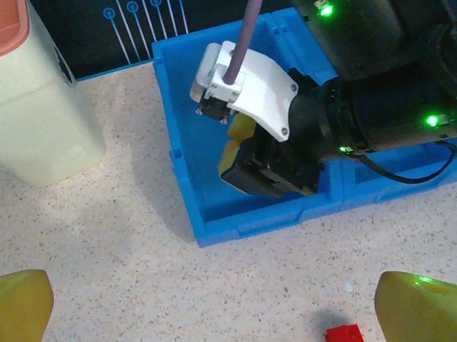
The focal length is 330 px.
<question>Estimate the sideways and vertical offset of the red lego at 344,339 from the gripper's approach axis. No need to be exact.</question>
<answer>Right: 5 in and down: 8 in.</answer>
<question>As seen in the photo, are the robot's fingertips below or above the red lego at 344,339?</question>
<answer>Above.</answer>
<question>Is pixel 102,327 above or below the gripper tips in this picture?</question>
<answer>Below.</answer>
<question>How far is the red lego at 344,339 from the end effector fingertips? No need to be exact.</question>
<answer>10 in.</answer>
